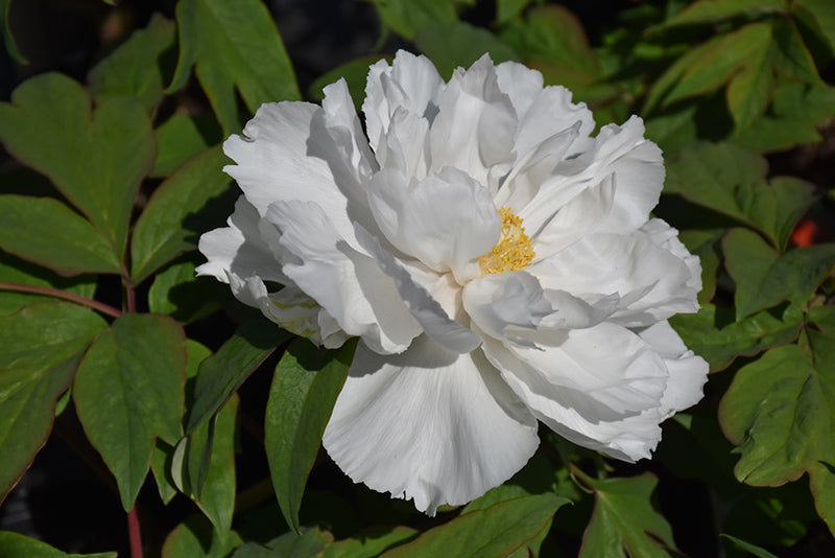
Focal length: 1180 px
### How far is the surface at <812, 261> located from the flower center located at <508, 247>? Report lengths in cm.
13.5

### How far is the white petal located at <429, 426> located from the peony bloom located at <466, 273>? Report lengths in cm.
5.3

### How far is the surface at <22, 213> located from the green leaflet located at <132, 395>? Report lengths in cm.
9.2

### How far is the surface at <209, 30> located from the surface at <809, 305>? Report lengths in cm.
27.8

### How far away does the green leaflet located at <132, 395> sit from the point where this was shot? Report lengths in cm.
41.4

